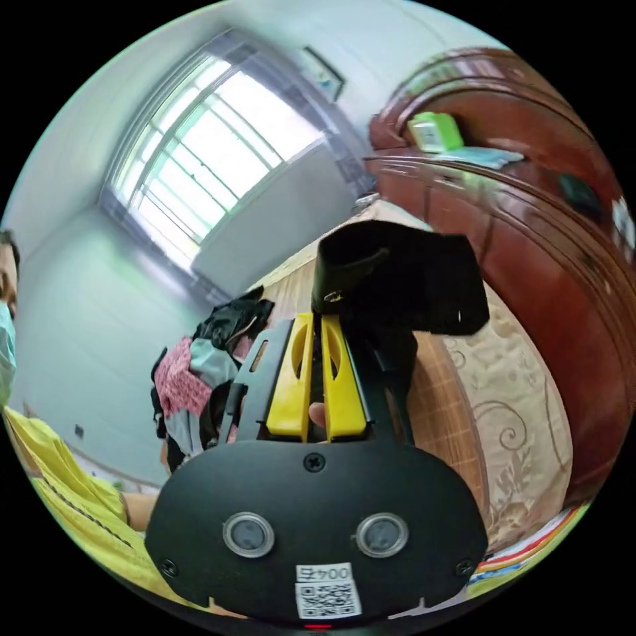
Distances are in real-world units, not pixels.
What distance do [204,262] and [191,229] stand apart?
0.552 m

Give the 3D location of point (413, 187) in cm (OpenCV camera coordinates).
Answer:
(49.4, -69.6, 74.1)

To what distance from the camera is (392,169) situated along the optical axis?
0.862m

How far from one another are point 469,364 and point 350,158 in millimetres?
2232

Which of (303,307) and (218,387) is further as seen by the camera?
(303,307)

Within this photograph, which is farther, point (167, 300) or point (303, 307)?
point (167, 300)

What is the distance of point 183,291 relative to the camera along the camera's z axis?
8.096ft

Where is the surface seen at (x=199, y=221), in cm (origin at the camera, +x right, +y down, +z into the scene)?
(-170.6, -139.8, 205.4)

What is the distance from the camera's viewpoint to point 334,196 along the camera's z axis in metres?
1.849

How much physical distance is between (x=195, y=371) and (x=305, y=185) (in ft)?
6.848

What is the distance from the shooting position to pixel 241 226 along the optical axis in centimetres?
202.0

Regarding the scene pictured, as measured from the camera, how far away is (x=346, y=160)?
1567mm

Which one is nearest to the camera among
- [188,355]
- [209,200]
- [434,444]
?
[434,444]

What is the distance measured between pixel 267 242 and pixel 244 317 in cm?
147.2

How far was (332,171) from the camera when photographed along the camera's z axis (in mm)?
1653

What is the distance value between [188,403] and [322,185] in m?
2.326

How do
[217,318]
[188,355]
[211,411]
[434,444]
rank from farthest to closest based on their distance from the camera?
[217,318] > [188,355] > [211,411] > [434,444]

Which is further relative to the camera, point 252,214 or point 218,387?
point 252,214

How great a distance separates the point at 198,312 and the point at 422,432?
317.5cm

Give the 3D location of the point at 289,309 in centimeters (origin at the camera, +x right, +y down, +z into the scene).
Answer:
(-17.3, -6.3, 105.5)

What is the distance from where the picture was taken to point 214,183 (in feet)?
5.654

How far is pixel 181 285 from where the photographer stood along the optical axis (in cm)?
243.9

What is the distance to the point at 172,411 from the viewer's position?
2.527 feet
